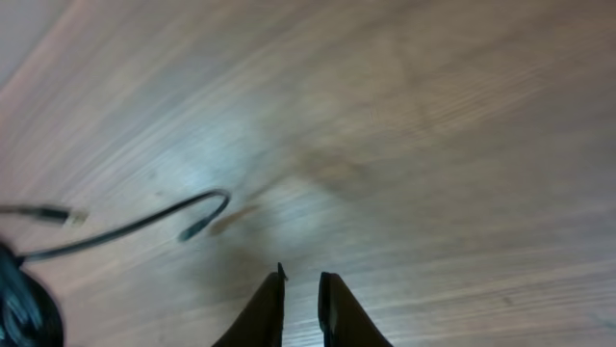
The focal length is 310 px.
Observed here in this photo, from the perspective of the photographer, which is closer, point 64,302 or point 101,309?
point 101,309

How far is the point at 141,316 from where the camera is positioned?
422mm

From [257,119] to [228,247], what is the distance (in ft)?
0.476

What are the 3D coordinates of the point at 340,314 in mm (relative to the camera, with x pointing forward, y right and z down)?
(68, 8, 31)

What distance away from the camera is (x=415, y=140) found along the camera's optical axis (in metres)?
0.254

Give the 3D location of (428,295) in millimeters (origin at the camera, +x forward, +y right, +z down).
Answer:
(257, 103, 102)

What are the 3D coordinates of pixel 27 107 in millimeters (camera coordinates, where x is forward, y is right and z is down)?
(517, -464, -109)

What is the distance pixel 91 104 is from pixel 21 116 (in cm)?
20.1

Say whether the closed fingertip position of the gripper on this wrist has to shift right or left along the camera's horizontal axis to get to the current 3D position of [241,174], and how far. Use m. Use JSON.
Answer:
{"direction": "left", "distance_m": 0.068}

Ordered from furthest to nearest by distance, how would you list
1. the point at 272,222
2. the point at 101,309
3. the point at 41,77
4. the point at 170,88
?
1. the point at 41,77
2. the point at 101,309
3. the point at 170,88
4. the point at 272,222

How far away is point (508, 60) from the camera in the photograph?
0.730 ft

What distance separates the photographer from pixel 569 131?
0.210 metres

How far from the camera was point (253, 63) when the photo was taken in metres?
0.317

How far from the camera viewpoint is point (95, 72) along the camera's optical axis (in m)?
0.433

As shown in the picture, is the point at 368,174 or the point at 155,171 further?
the point at 155,171

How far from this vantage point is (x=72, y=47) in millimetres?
452

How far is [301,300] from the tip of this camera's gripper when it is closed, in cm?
23.4

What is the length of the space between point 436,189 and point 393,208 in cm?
3.8

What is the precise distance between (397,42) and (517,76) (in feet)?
0.299

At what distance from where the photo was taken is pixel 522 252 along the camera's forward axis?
0.227m

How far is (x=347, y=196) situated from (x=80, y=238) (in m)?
0.436

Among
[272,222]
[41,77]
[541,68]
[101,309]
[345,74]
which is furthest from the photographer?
[41,77]

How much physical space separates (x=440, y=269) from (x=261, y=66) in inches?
9.79

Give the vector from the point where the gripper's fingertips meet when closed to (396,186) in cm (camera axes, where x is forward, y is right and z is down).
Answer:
(16.9, 7.7, -2.3)

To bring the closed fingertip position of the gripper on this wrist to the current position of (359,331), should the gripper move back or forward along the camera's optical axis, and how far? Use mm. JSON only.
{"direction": "back", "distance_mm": 35}

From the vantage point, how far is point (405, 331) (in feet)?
0.878

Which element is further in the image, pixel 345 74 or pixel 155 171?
pixel 155 171
